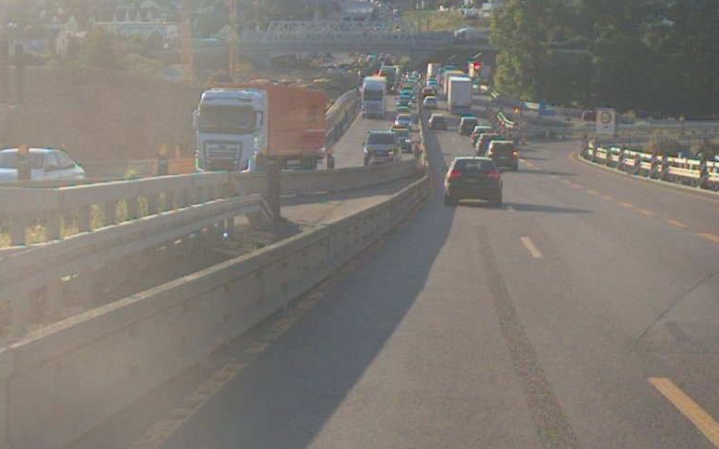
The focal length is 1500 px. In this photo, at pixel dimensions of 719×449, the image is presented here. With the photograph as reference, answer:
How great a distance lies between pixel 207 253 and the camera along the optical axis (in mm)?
24312

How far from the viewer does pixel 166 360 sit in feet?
33.5

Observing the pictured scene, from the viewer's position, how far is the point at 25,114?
77.1 metres

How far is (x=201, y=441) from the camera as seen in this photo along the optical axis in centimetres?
837

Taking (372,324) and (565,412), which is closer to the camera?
(565,412)

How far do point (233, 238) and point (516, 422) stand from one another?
1898 cm

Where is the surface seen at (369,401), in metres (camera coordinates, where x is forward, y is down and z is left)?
(9.87, 1.09, -0.07)

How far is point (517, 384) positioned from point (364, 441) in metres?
2.16

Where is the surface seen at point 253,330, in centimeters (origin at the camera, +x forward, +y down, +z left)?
(1308, 86, 90)

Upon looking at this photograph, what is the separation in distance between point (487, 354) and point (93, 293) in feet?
18.3

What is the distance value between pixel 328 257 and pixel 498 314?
3.93 m

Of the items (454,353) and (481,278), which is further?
(481,278)

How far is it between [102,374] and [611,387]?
12.0 ft

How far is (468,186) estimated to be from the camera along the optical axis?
43868 mm

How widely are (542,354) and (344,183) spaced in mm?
44279

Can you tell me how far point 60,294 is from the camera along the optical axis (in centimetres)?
1475

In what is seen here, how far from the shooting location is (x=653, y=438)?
339 inches

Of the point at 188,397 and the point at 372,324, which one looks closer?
the point at 188,397

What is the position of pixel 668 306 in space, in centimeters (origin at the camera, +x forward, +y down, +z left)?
(1613, 85, -333)

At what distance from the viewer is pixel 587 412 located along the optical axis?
9536mm

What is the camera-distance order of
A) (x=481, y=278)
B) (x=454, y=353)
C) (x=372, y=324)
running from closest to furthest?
(x=454, y=353) < (x=372, y=324) < (x=481, y=278)

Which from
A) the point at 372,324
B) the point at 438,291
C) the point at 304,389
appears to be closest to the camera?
the point at 304,389

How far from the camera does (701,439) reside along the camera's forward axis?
335 inches
